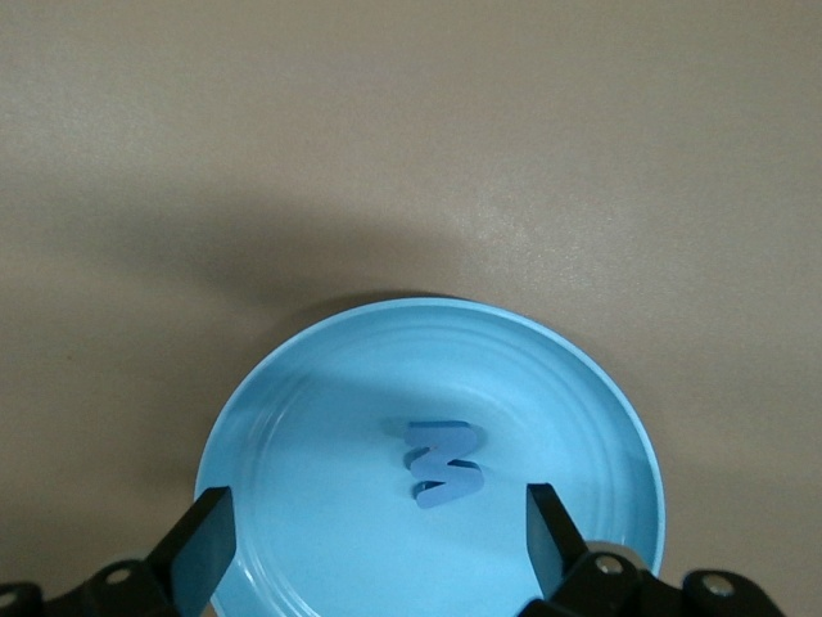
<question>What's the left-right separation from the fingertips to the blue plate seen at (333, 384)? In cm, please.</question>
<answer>Close to 2.4cm left.</answer>
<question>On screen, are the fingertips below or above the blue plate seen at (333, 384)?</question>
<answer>In the picture, the fingertips are below the blue plate seen at (333, 384).</answer>
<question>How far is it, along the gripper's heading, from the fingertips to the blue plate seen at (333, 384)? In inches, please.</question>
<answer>Roughly 2.3in ahead of the tips.</answer>
